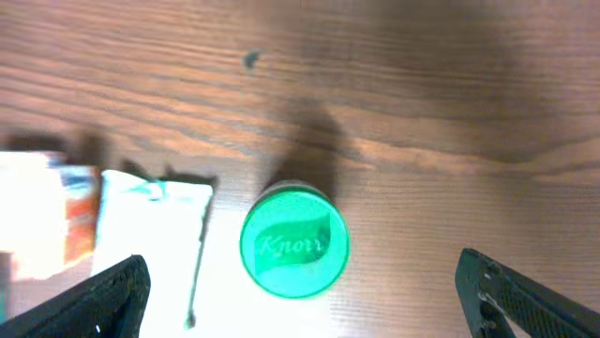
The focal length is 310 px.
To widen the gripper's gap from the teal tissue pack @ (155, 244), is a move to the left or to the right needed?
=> Right.
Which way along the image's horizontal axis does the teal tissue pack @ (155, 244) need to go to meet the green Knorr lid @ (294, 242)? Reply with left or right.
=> Right.
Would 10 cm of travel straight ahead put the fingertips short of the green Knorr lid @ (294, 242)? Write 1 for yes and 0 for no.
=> 0
